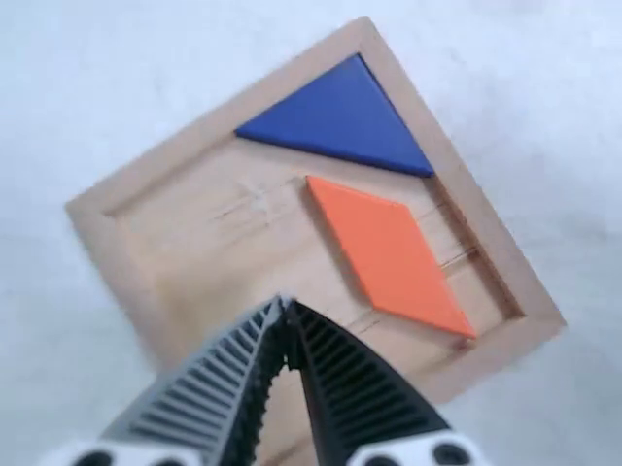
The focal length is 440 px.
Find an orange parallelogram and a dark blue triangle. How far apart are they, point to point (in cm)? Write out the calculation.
Orange parallelogram: at (395, 256), depth ≈ 14.7 cm
Dark blue triangle: at (340, 121), depth ≈ 14.7 cm
Gap across the image ≈ 4.9 cm
Depth gap = 14.7 − 14.7 = 0.0 cm
Total distance = √(gap across the image² + depth gap²) = √(4.9² + 0.0²) = 4.9 cm
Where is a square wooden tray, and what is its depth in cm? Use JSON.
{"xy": [108, 209], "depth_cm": 15.4}
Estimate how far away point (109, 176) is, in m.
0.154
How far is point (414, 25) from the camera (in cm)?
15.1
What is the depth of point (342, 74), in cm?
14.9
